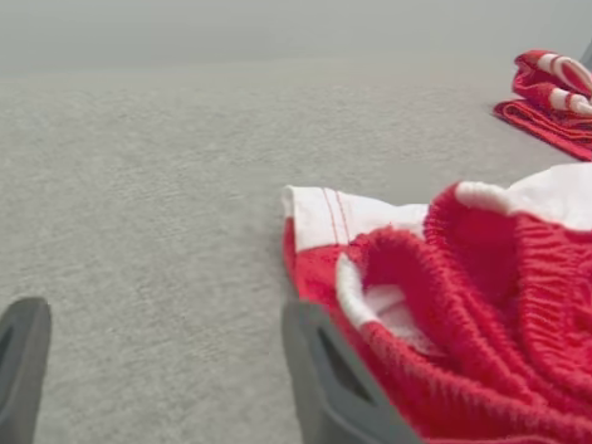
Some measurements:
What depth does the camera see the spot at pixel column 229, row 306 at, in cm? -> About 18cm
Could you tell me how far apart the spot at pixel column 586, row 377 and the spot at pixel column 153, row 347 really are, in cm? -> About 11cm
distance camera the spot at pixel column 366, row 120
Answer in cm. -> About 34cm
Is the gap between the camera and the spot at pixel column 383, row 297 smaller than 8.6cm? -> No
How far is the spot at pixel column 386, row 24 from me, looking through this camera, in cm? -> About 86cm
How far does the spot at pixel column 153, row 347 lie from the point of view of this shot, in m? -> About 0.16m
